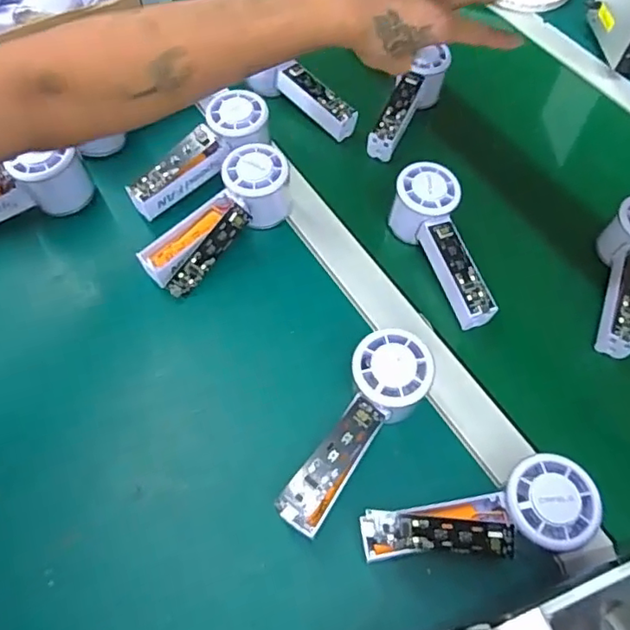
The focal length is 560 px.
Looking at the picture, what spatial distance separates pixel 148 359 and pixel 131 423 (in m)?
0.054

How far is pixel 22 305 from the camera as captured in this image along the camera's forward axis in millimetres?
487

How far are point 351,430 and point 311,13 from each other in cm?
29.9

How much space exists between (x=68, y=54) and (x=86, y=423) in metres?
0.260

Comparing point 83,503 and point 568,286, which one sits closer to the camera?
point 83,503

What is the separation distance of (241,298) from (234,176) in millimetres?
106

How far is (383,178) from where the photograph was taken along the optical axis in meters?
0.582

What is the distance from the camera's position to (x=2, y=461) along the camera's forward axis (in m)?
0.423

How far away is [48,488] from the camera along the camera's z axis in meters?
0.409

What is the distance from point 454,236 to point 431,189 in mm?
47

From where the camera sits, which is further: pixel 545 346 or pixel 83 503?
pixel 545 346

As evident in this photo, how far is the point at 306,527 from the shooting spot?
366 mm

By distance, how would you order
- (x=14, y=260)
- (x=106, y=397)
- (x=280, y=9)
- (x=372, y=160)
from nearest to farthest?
1. (x=280, y=9)
2. (x=106, y=397)
3. (x=14, y=260)
4. (x=372, y=160)

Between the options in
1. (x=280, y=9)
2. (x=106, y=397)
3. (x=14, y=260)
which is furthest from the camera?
(x=14, y=260)

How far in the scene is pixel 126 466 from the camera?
1.355 feet

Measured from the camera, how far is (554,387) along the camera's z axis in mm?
518

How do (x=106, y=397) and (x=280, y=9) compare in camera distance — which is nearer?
(x=280, y=9)

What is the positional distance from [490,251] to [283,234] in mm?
203

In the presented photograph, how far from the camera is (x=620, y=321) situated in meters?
0.455

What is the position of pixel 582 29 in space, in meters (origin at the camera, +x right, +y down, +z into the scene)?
(0.379, -0.404, 0.748)

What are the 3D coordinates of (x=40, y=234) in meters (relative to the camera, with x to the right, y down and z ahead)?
(-0.246, -0.073, 0.512)

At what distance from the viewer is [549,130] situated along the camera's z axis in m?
0.846

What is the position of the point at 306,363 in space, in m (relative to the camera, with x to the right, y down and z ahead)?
(-0.006, 0.038, 0.458)
